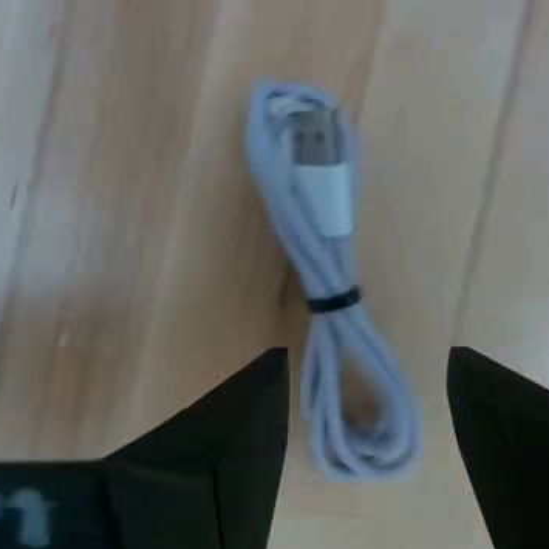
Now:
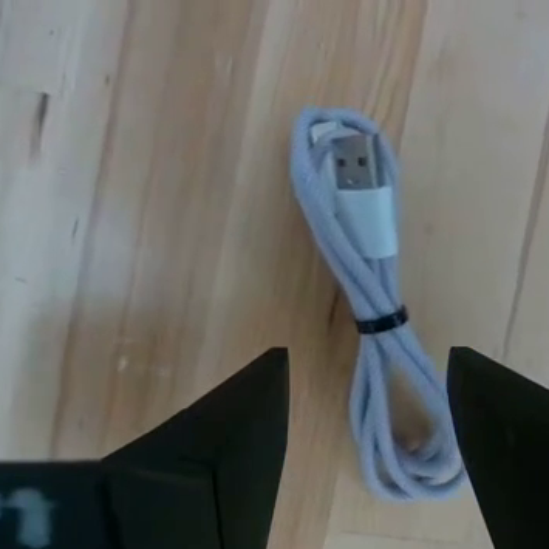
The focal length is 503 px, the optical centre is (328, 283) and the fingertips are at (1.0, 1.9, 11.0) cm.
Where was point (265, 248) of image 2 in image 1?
[217, 223]
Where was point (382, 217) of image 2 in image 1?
[339, 195]
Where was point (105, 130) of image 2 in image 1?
[48, 89]
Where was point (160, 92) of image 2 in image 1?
[109, 51]
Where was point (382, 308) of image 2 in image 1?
[335, 287]
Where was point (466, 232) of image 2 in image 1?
[418, 218]
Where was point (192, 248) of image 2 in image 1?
[141, 220]
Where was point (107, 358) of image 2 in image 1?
[46, 333]
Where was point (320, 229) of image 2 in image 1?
[275, 205]
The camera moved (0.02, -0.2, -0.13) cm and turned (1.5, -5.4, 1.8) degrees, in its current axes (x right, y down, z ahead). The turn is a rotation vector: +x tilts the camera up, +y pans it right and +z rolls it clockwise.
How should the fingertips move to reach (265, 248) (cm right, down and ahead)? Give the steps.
In image 1: (217, 223)
Lens distortion: small
Corrected for the turn = (217, 223) rotated by (-1.5, 5.4, -1.8) degrees = (264, 240)
Parallax in y = 240 − 248 = -8 px, too small to triangulate
Depth ≈ 13.6 cm
Right of the camera = (x − centre x) × depth / focal length = (265 − 328) × 13.6 / 503 = -1.7 cm
Down from the camera = (y − centre y) × depth / focal length = (248 − 283) × 13.6 / 503 = -0.9 cm
Offset = (right, down, depth) − fingertips = (-1.7, -0.9, 13.6) − (1.0, 1.9, 11.0) = (-2.7, -2.8, 2.6) cm
If I closed now, would that point be between the fingertips? no
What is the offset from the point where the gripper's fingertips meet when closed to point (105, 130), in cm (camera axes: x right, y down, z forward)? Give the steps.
In image 1: (48, 89)
Lens distortion: small
Corrected for the turn = (48, 89) rotated by (-1.5, 5.4, -1.8) degrees = (104, 120)
Parallax in y = 120 − 130 = -10 px
Pixels from centre = 120 − 283 = -163 px
Depth = (focal length × move down − pixels from centre × move ahead) / parallax = (503 × (-0.2) − (-163) × (-0.13)) / (-10) = (-100.6 − 21.19) / (-10) = -121.79 / (-10) = 12.2 cm
Right of the camera = (x − centre x) × depth / focal length = (105 − 328) × 12.2 / 503 = -5.4 cm
Down from the camera = (y − centre y) × depth / focal length = (130 − 283) × 12.2 / 503 = -3.7 cm
Offset = (right, down, depth) − fingertips = (-5.4, -3.7, 12.2) − (1.0, 1.9, 11.0) = (-6.4, -5.6, 1.2) cm
If I closed now, would that point be between the fingertips? no
